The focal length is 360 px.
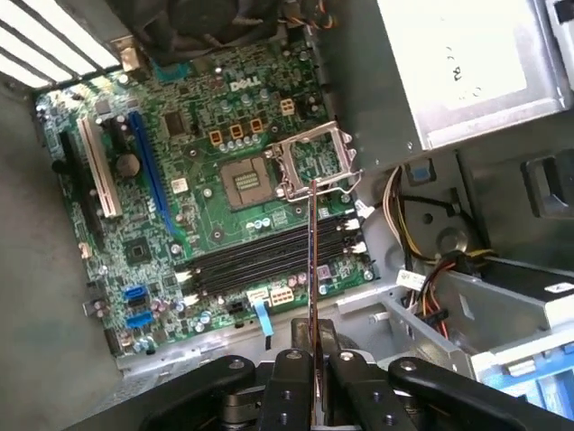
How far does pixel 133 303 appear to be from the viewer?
309 mm

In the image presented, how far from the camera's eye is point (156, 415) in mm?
83

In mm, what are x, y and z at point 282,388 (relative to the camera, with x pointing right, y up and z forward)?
(-1, -45, 91)

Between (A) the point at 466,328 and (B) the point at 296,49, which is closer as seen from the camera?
(A) the point at 466,328

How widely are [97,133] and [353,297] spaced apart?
27.0 centimetres

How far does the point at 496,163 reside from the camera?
11.07 inches

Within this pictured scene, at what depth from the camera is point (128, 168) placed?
30.9cm

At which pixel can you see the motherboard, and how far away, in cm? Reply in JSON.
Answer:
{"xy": [179, 180], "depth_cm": 31.6}

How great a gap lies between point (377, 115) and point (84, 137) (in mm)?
240

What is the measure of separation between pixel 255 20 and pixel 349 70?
0.073 meters

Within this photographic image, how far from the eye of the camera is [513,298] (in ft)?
0.663

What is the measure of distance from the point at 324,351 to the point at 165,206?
22.9cm

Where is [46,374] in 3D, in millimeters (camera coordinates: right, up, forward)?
(-162, -107, 236)

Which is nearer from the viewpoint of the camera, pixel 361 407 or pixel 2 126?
pixel 361 407

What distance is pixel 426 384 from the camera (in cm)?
9.8

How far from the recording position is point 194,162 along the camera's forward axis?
1.040 ft

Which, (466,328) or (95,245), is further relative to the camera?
(95,245)

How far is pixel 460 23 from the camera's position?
0.179 m
